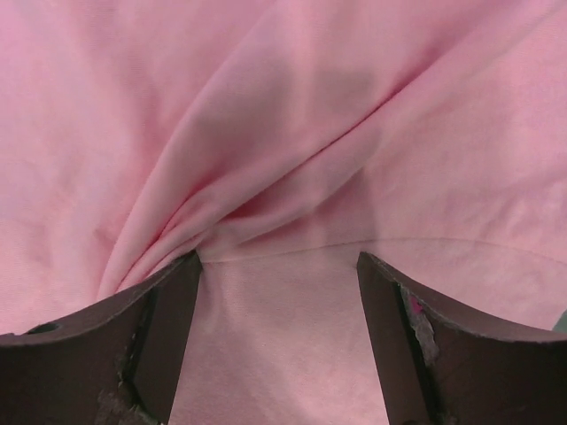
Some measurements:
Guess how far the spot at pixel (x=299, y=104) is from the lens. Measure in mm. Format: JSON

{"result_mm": 134}

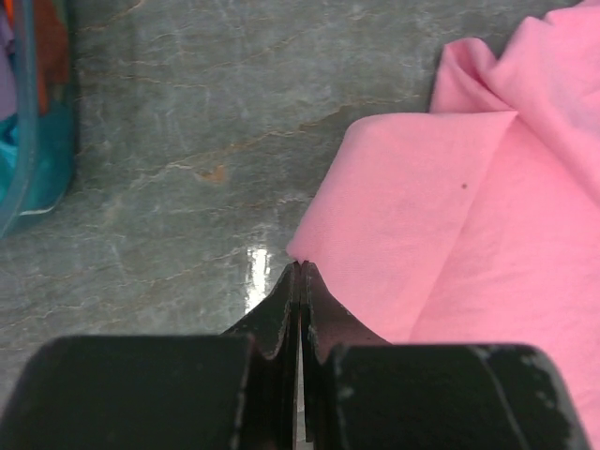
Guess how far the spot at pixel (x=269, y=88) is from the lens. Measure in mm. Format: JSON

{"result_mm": 253}

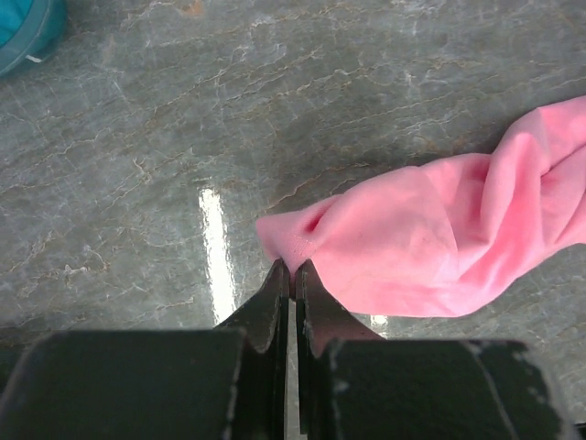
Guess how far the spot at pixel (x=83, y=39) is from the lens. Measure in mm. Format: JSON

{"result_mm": 290}

